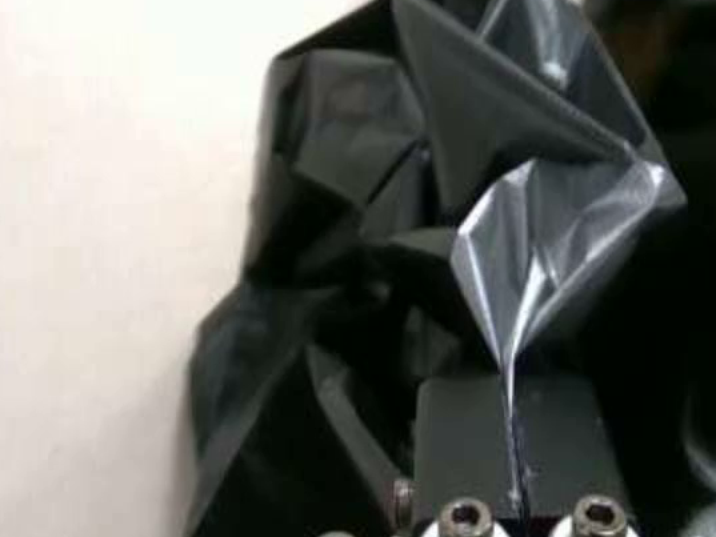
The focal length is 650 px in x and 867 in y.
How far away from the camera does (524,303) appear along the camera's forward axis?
0.138m

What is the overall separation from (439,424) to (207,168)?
22.1 centimetres

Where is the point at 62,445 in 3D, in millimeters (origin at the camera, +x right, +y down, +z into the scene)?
(-125, 57, 289)

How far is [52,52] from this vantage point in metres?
0.310

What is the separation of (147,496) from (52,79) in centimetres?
14.4

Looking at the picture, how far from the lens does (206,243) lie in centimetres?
31.8

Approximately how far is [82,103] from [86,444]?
0.372ft

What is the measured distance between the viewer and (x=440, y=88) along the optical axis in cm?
16.1

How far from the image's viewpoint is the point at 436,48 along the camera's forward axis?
16.2 cm

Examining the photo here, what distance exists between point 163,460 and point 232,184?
10.2 cm

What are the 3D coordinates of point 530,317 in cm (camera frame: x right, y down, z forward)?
(3.7, 0.8, 13.7)

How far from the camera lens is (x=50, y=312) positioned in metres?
0.295

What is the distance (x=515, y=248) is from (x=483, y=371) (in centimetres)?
2.2

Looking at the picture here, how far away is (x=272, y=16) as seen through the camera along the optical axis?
34.2 centimetres

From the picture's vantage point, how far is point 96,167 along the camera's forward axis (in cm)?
30.8

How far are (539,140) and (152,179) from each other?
21.4cm

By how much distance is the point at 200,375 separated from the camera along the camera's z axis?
292mm

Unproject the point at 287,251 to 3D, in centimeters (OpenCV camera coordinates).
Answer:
(-2.0, -0.4, 20.0)
